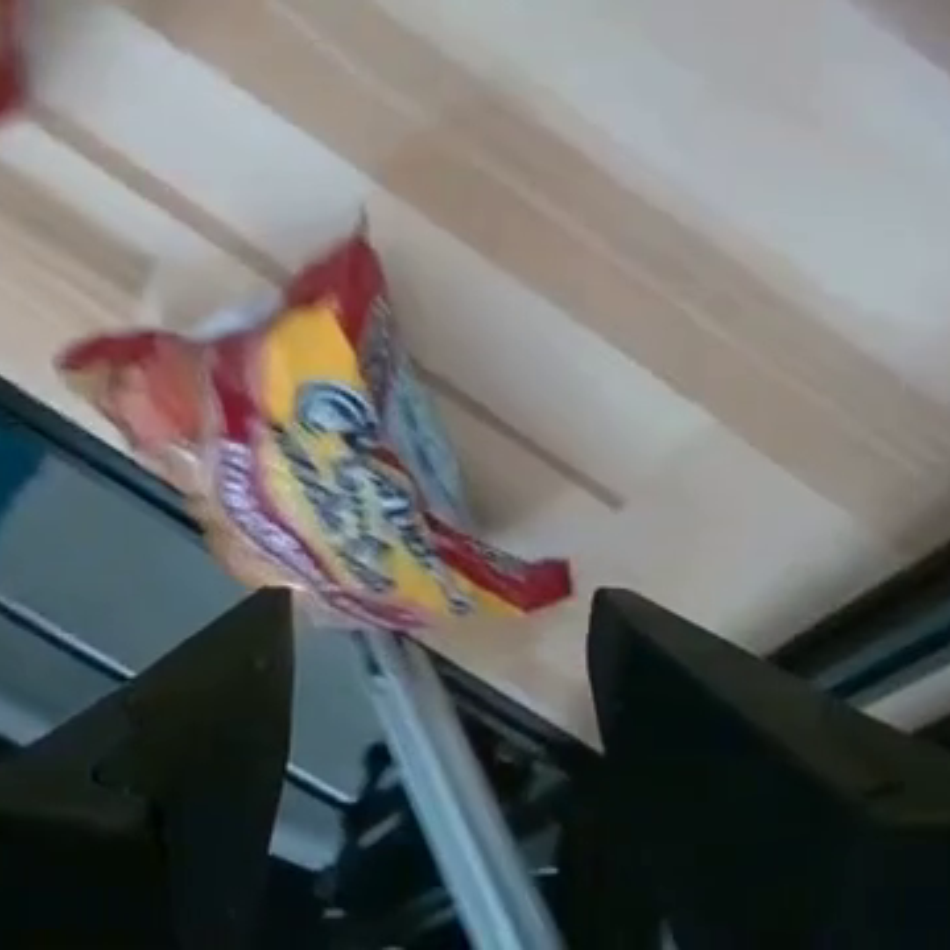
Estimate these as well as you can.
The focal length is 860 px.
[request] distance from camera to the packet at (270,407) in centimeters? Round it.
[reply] 21
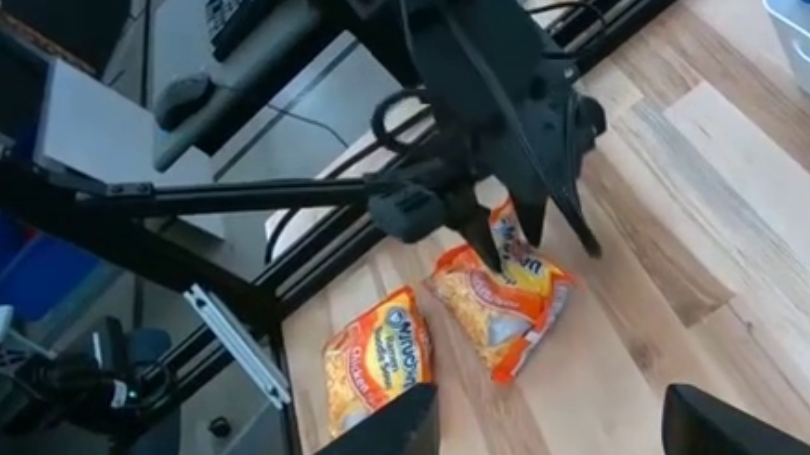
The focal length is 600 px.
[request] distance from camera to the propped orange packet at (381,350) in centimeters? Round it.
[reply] 53
